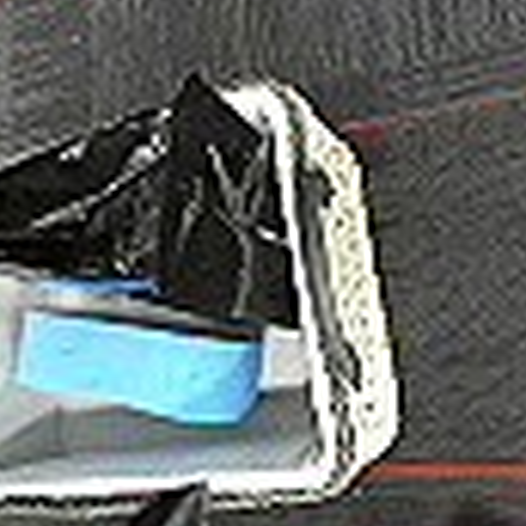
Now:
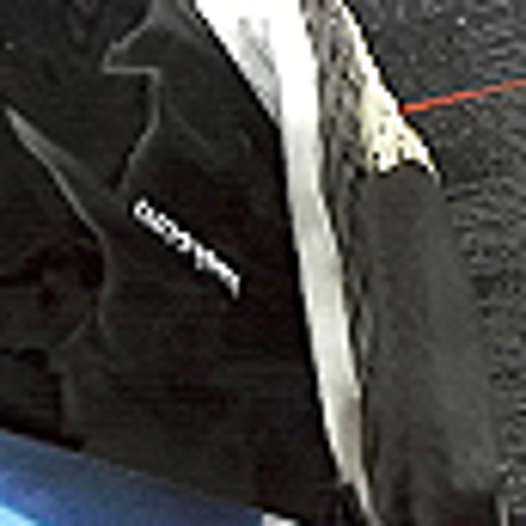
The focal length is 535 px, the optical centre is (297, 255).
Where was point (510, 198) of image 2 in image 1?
[397, 179]
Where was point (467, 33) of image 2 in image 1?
[378, 86]
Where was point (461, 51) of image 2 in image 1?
[374, 96]
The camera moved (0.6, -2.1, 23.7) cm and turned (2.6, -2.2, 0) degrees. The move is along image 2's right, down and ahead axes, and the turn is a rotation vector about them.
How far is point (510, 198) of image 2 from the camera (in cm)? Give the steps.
Match in image 1: (397, 179)
Lens distortion: small
With the camera's turn undone = (397, 179) rotated by (-2.6, 2.2, 0) degrees = (418, 203)
Shift in x = 418 - 510 = -92 px
Pixels from centre = 418 - 297 = 121 px
Depth = (focal length * move right - pixels from centre * move ahead) / shift = (535 * 0.6 - 121 * 23.7) / (-92) = (321 - 2867.7) / (-92) = -2546.7 / (-92) = 27.7 cm
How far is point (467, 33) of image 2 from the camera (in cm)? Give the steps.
Match in image 1: (378, 86)
Lens distortion: small
With the camera's turn undone = (378, 86) rotated by (-2.6, 2.2, 0) degrees = (398, 111)
Shift in y = 111 - 33 = 78 px
Pixels from centre = 111 - 255 = -144 px
Depth = (focal length * move down - pixels from centre * move ahead) / shift = (535 * (-2.1) - (-144) * 23.7) / 78 = (-1123.5 - (-3412.8)) / 78 = 2289.3 / 78 = 29.4 cm
